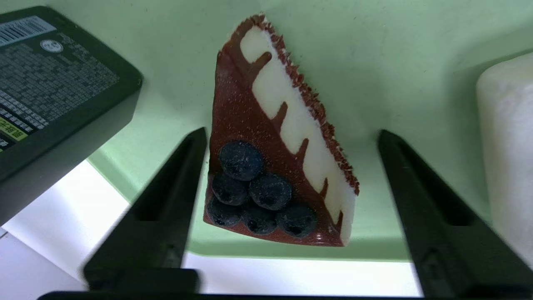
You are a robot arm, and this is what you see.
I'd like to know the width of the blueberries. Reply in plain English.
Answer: It measures about 15 mm.
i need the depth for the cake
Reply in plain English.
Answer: Roughly 89 mm from the viewpoint.
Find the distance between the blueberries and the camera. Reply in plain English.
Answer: Around 96 mm.
